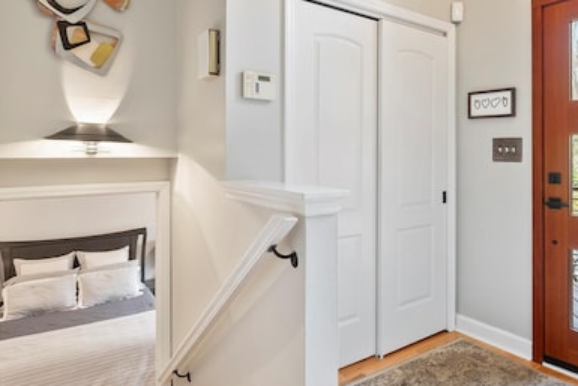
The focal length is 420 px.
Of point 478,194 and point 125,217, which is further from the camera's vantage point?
point 125,217

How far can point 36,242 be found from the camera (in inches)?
194

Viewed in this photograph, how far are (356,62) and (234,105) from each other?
924mm

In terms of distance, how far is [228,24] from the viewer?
2025mm

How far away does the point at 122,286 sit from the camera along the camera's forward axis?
460 centimetres

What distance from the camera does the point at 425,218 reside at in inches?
115

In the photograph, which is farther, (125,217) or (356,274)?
(125,217)

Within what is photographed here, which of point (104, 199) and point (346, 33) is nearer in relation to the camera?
point (346, 33)

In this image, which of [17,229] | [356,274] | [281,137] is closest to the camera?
[281,137]

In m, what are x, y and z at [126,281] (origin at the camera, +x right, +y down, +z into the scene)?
(-1.59, 0.87, 4.64)

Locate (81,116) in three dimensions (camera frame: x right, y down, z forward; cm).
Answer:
(-112, -44, 248)

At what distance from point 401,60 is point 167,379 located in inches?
100

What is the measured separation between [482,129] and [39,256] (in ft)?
15.0

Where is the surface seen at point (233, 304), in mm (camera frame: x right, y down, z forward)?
(-221, 470, 1917)

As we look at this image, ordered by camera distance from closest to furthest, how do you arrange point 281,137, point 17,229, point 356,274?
1. point 281,137
2. point 356,274
3. point 17,229

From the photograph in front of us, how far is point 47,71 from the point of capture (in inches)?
94.0

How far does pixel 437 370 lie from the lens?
101 inches

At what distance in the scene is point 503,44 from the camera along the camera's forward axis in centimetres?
258

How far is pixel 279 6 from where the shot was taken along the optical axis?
2.18 m

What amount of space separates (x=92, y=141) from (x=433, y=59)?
223cm

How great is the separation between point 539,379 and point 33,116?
10.4ft

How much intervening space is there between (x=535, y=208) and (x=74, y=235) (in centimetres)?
472

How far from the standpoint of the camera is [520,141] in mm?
2529
